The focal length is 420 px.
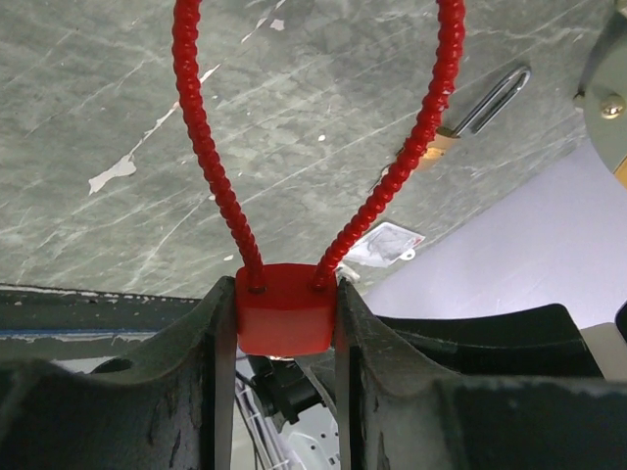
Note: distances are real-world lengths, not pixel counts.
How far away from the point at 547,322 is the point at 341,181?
0.807ft

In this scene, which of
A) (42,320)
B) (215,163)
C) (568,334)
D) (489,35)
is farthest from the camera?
(42,320)

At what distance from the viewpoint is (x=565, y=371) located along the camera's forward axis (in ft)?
0.58

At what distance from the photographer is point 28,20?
0.17 meters

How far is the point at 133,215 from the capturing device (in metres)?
0.30

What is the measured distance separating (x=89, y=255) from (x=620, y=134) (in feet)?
1.67

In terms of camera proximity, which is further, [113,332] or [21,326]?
[113,332]

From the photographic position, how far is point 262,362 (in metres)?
0.57

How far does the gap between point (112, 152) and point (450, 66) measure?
0.21 meters

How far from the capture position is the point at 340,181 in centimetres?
39.9

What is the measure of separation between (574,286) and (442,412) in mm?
780

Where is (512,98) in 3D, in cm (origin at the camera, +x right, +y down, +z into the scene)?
(20.2, -13.8, 42.8)

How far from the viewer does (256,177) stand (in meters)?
0.33

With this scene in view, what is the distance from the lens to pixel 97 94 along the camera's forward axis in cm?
20.9

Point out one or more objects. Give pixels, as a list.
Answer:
- small padlock [440, 146]

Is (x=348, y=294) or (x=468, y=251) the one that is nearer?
(x=348, y=294)

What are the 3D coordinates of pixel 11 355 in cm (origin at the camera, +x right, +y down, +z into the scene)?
(-26.5, 10.6, 36.3)

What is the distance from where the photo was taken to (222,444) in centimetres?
10.8
